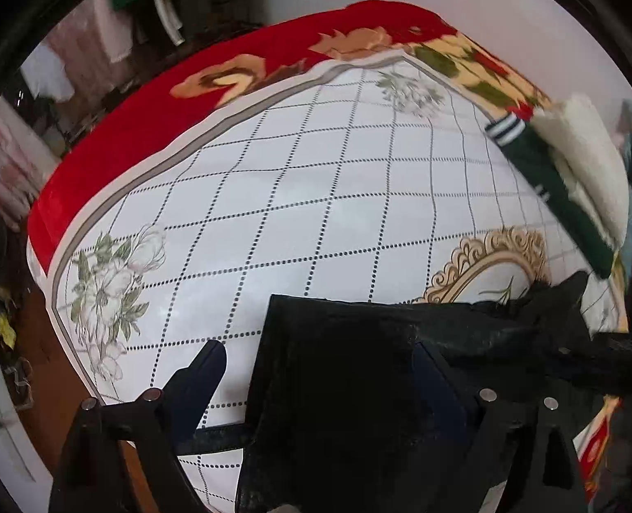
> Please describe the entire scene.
A white covering with a dark grid pattern, printed flowers and an ornate gold motif fills the middle of the view, with red floral fabric along its far side. Black gripper parts and crumpled black material occupy the foreground. A dark green item with white stripes and a cream-coloured item lie on the right, while a cluttered area is visible on the left.
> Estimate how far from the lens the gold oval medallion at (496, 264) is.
In this image, the depth of the gold oval medallion at (496, 264) is roughly 0.262m.
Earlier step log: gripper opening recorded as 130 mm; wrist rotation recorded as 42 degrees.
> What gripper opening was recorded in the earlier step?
The recorded gripper opening was 130 mm.
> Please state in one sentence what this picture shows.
The picture shows black gripper parts and crumpled black material over a white, grid-patterned covering decorated with flowers and a gold ornamental motif.
